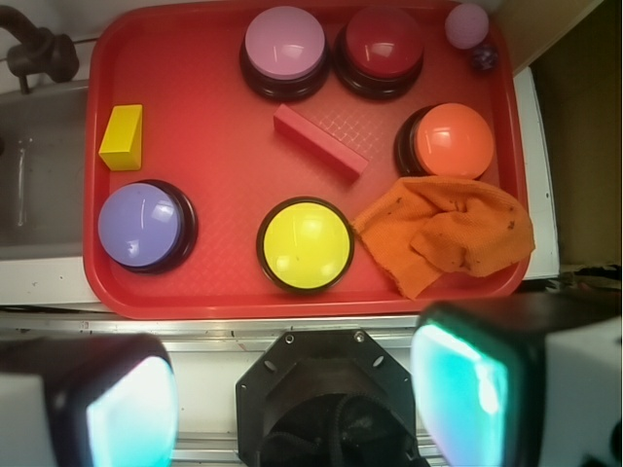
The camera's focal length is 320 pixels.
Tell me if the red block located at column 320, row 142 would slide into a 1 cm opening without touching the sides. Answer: nope
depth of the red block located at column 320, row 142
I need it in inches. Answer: About 11.1 in.
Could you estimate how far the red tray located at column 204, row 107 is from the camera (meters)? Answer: Somewhere near 0.315 m.
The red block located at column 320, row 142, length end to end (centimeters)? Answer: Probably 9.3 cm.
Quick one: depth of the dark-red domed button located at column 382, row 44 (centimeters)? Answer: 28.5 cm from the camera.
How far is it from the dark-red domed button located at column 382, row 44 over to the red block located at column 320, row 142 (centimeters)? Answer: Best guess: 11.0 cm.
